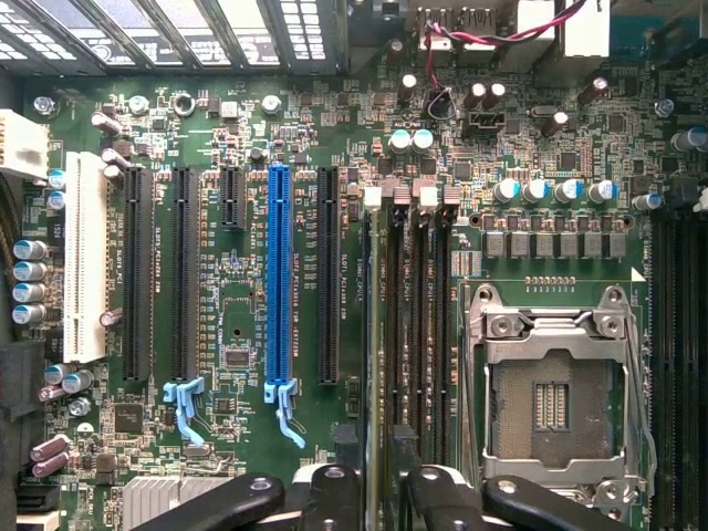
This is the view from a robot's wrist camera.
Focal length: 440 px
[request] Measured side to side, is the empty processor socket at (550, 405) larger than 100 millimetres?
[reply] no
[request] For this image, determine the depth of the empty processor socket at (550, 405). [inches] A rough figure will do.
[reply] 7 inches, roughly.
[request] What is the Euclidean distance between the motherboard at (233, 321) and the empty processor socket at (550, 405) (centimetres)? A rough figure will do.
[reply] Somewhere around 14 centimetres.
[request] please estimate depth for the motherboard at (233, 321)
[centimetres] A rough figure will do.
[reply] I'd say 19 centimetres.
